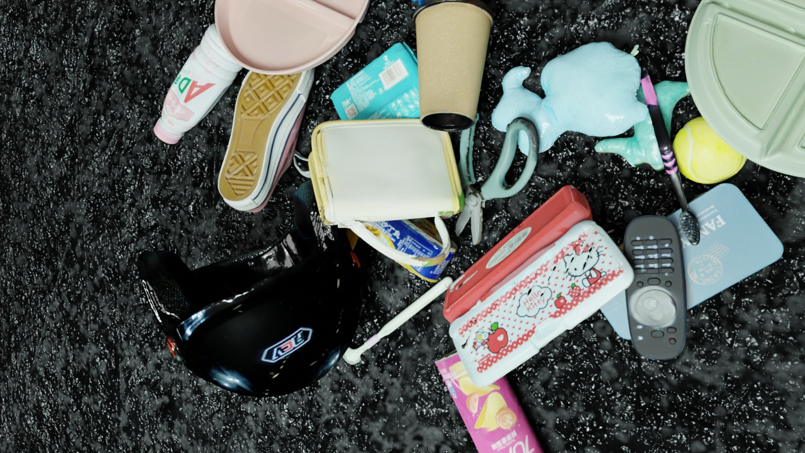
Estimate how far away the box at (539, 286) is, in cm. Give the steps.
Edges: (456, 351), (610, 236)
Physical size ≈ 20.2 cm
Size in pixels = √((610 − 456)² + (351 − 236)²) = 192 px
Focal length ≈ 580 px
Depth = focal length × physical size / size in pixels = 580 × 20.2 / 192 = 61.0 cm
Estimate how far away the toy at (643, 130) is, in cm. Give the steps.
Edges: (663, 81), (633, 165)
Physical size ≈ 9.3 cm
Size in pixels = √((663 − 633)² + (165 − 81)²) = 89 px
Depth = focal length × physical size / size in pixels = 580 × 9.3 / 89 = 60.6 cm
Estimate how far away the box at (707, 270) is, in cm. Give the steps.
Edges: (600, 310), (760, 216)
Physical size ≈ 18.4 cm
Size in pixels = √((760 − 600)² + (310 − 216)²) = 186 px
Depth = focal length × physical size / size in pixels = 580 × 18.4 / 186 = 57.4 cm
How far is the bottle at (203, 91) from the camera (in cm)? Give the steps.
Edges: (224, 43), (160, 140)
Physical size ≈ 16.8 cm
Size in pixels = √((224 − 160)² + (140 − 43)²) = 116 px
Depth = focal length × physical size / size in pixels = 580 × 16.8 / 116 = 84.0 cm
